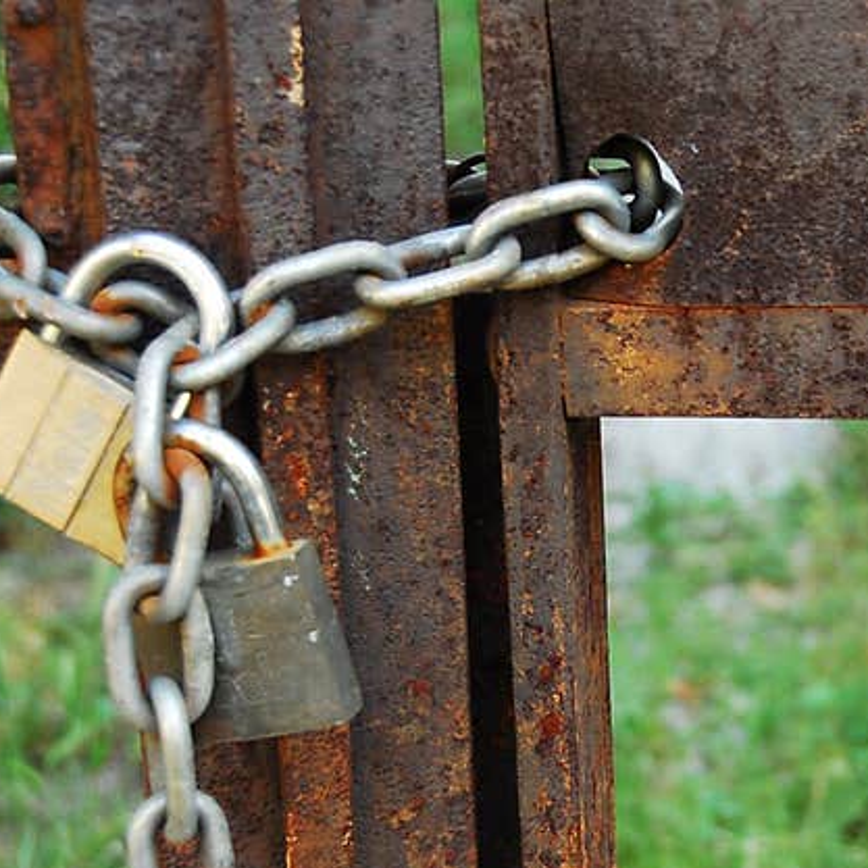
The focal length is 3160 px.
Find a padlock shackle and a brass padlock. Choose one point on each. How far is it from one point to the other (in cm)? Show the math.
Padlock shackle: pixel (171, 263), depth: about 82.0 cm
Brass padlock: pixel (80, 404), depth: about 82.1 cm
Difference across the image: about 4.4 cm
Depth difference = 82.1 - 82.0 = 0.1 cm
Straight-line distance = sqrt(difference across the image^2 + depth difference^2) = sqrt(4.4^2 + 0.1^2) = 4.4 cm
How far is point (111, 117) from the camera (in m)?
0.844
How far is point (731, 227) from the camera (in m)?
0.849
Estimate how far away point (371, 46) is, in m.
0.847
